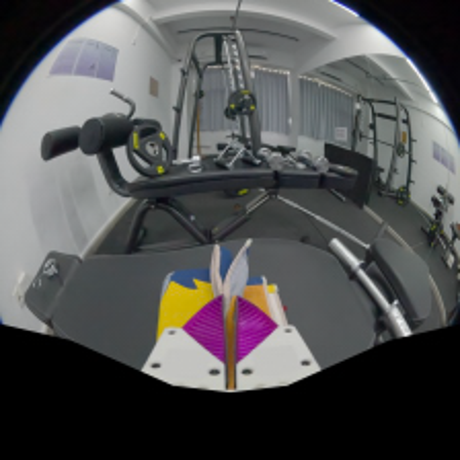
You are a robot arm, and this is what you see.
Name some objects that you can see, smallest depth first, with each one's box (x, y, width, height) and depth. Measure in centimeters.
black weight plate: [127, 123, 45, 54], 66.8 cm
gray curtain: [255, 70, 35, 63], 352.6 cm
gray curtain: [300, 78, 53, 70], 366.9 cm
gray curtain: [199, 68, 33, 63], 385.5 cm

